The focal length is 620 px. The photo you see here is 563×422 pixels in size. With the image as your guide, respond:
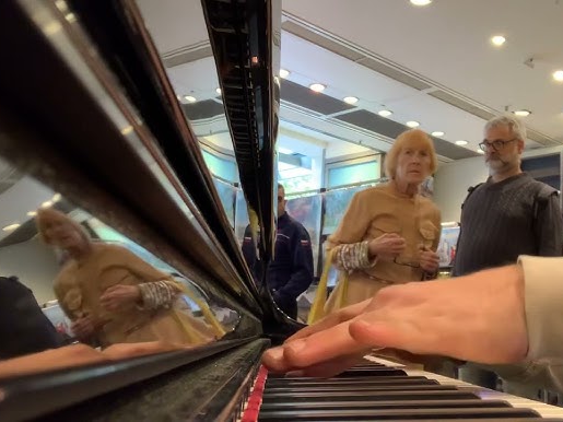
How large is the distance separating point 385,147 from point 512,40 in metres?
3.05

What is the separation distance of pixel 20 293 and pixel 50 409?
0.05 metres

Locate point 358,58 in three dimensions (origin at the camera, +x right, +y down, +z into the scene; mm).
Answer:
(618, -1230, 4952)

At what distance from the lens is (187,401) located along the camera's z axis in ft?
1.22

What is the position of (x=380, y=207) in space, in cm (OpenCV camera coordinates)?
(33, -1, 206)

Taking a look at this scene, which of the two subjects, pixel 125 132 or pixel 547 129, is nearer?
pixel 125 132

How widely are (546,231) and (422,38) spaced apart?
2806 millimetres

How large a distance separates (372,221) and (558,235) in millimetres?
648

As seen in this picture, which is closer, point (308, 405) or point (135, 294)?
point (135, 294)

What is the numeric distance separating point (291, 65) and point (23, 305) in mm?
5074

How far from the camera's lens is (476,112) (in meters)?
5.97

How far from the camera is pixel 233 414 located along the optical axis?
0.38 meters

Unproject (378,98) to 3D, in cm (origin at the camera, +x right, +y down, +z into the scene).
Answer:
(91, -105, 572)

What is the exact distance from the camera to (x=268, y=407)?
48cm

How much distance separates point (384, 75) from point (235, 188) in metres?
4.59

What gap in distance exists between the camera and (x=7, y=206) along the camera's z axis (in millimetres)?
217

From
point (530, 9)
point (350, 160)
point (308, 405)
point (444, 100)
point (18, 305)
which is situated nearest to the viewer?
point (18, 305)

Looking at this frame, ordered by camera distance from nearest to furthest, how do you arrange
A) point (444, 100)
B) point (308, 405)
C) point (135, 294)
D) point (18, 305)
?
point (18, 305) → point (135, 294) → point (308, 405) → point (444, 100)

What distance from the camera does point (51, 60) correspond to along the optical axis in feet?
0.83

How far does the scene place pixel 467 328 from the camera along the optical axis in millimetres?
539

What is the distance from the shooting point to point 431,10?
13.5 feet

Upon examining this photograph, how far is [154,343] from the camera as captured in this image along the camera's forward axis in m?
0.41
